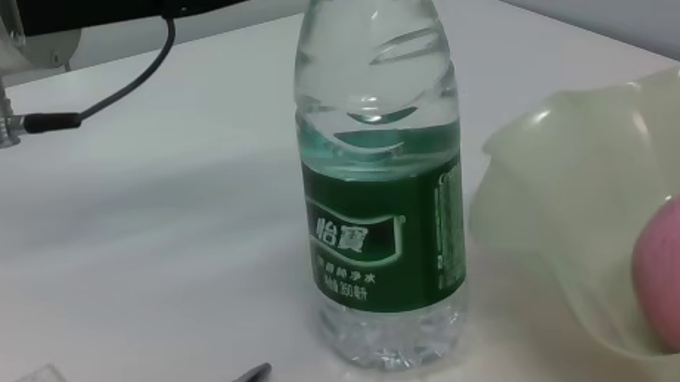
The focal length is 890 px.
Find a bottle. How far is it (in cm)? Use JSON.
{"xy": [375, 73], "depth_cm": 30.0}
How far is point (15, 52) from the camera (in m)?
0.331
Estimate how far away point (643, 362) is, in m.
0.286
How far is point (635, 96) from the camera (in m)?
0.419
